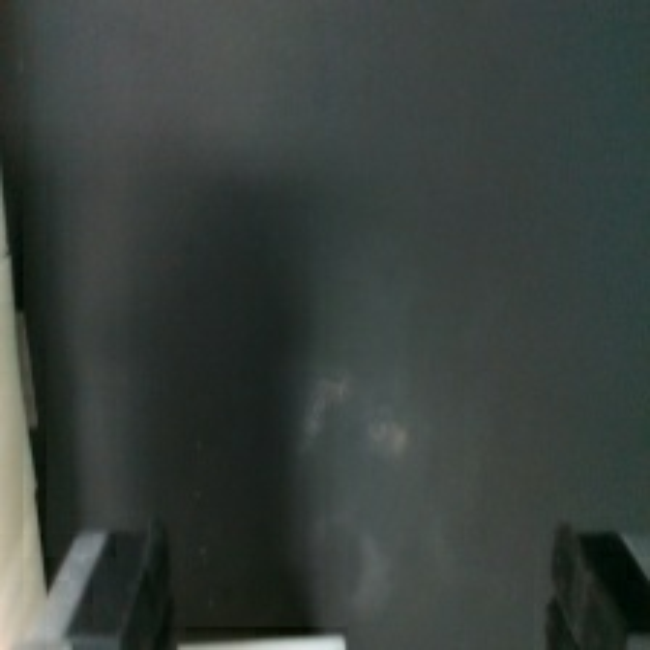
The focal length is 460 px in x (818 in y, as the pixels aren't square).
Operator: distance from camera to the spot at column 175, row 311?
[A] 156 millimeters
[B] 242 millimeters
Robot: A
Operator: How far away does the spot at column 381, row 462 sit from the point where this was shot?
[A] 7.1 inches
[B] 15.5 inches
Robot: A
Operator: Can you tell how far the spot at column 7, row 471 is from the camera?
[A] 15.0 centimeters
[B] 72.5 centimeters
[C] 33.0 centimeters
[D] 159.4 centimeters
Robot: A
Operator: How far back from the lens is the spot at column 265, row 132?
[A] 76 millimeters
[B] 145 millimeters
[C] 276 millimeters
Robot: B
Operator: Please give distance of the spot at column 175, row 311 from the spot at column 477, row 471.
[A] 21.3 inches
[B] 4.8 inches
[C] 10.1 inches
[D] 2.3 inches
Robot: B
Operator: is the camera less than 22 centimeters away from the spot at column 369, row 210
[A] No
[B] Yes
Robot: B
